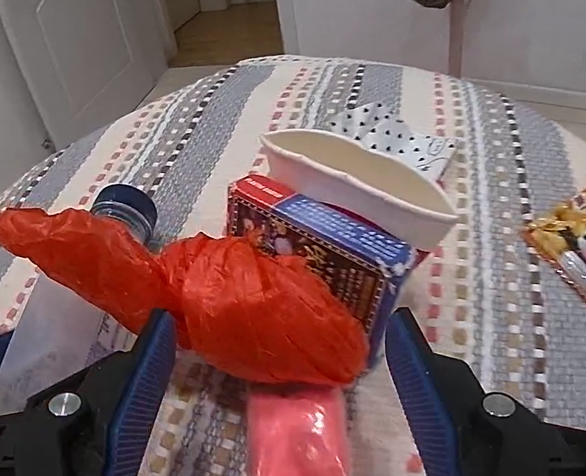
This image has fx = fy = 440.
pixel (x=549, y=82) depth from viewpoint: 1519 mm
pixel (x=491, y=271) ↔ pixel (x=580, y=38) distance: 1705 mm
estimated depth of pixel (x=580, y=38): 1332 mm
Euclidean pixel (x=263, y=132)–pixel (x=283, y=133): 135 mm
